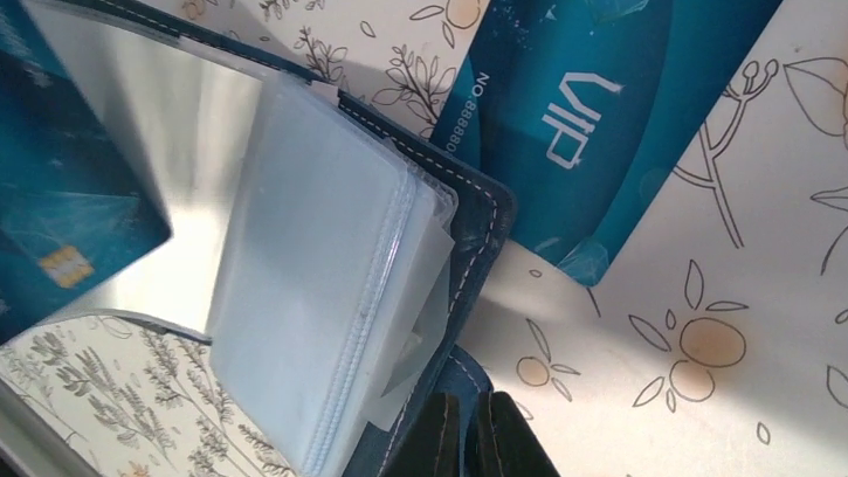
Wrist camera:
Q: From the camera's view, is it false that the blue VIP card at (64, 223) is to the right of the gripper?
A: yes
Q: If the wrist camera were rolled a half turn about its viewing axis before the shot, which side of the blue VIP card at (64, 223) would the teal credit card at (616, 37) appear on, left or right?
A: left
